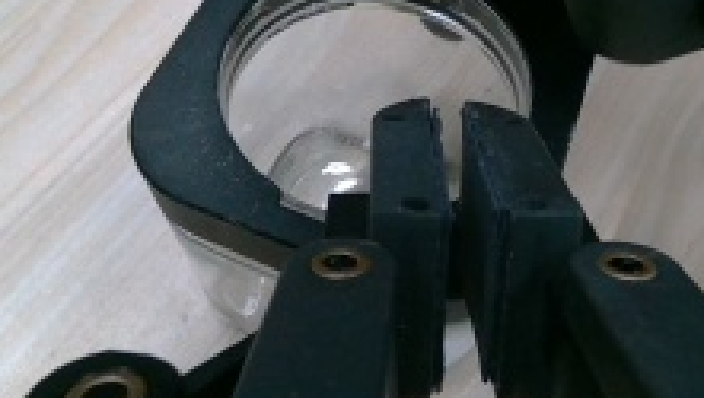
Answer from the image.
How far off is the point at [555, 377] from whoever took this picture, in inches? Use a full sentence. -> The z-distance from the camera to the point at [555, 377] is 3.1in.
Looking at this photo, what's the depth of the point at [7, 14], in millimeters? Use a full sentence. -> The point at [7, 14] sits 235mm from the camera.
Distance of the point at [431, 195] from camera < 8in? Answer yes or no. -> Yes
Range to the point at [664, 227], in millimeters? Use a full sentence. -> The point at [664, 227] sits 204mm from the camera.
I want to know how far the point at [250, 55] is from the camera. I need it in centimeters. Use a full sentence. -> The camera sees the point at [250, 55] at a depth of 12.4cm.
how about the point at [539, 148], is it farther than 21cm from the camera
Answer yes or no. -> No
